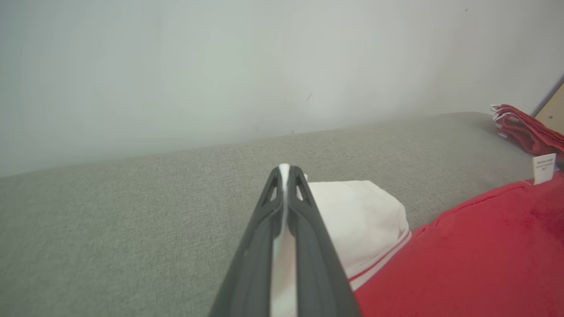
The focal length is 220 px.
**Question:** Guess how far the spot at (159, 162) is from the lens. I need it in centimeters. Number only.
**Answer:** 26

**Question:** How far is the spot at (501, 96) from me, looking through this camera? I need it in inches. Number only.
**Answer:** 30

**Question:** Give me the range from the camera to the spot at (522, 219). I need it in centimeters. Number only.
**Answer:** 23

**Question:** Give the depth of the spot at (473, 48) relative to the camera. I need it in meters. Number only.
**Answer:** 0.56

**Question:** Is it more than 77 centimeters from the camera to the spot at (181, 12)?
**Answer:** no

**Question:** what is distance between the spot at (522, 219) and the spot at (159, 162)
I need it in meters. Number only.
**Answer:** 0.43

